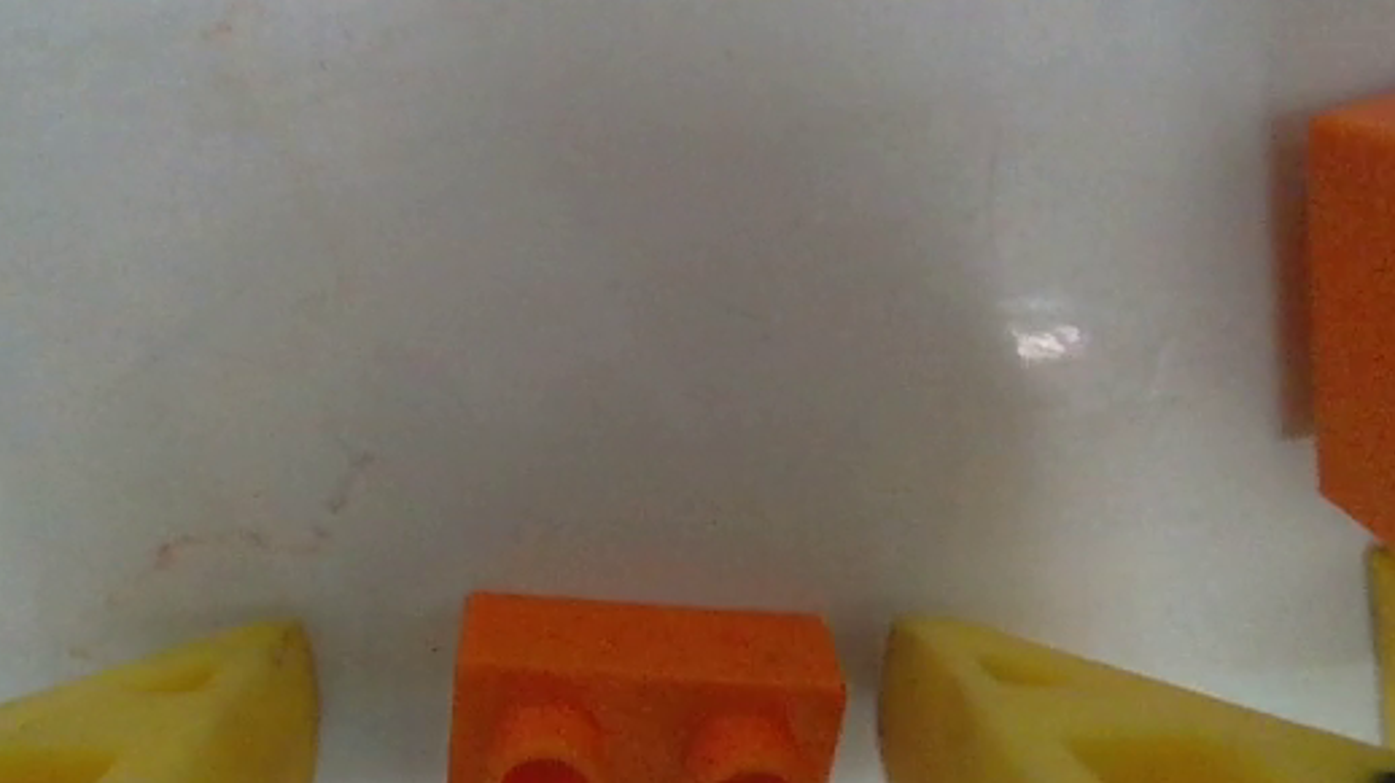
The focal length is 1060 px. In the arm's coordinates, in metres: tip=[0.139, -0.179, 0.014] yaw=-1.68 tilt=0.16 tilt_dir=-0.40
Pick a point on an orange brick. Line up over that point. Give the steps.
Orange brick: at (1374, 149)
Where the gripper would land: (595, 674)
Offset right in the picture ≈ 0.053 m
Offset up in the picture ≈ 0.048 m
Picture right, in the arm's axes = (cos(yaw), sin(yaw)) = (cos(-1.68), sin(-1.68)) = (-0.109, -0.994)
Picture up, in the arm's axes = (-sin(yaw), cos(yaw)) = (0.994, -0.109)
Move = offset right × picture right + offset up × picture up = 0.053 × (-0.109, -0.994) + 0.048 × (0.994, -0.109) = (0.042, -0.058) m
Target = tip + move = (0.139, -0.179) + (0.042, -0.058) = (0.181, -0.237) m
Distance to move = √(0.042² + (-0.058)²) = 0.072 m
Lined up before moving (within 0.02 m)? 0.072 ≥ 0.02, so no
